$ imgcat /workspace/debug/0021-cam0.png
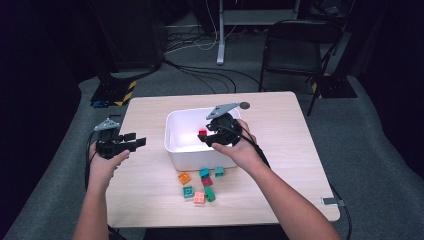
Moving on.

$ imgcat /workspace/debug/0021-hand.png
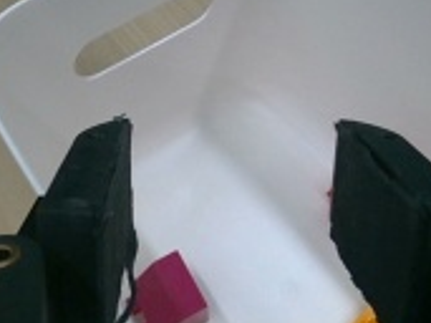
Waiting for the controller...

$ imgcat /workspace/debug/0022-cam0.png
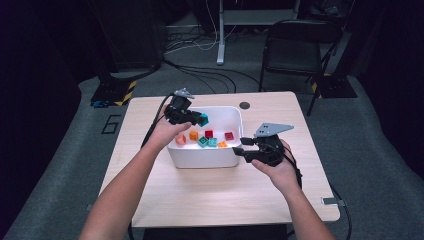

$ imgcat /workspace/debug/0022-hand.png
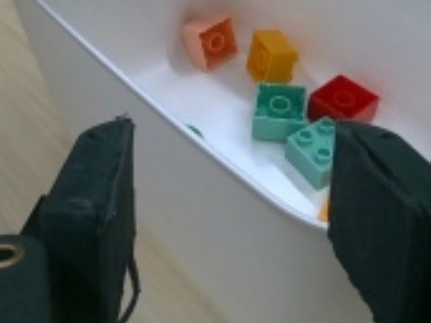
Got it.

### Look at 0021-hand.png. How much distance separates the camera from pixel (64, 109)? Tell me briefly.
Judging by eye, pixel (64, 109) is 263 millimetres from the camera.

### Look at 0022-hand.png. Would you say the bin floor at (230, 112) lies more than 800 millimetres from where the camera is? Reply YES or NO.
NO.

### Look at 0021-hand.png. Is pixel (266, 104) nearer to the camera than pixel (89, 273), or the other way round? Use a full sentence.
In the comparison between pixel (89, 273) and pixel (266, 104), the closer to the camera is pixel (89, 273).

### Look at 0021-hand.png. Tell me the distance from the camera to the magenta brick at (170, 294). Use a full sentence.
The magenta brick at (170, 294) has a depth from the camera of 268 millimetres.

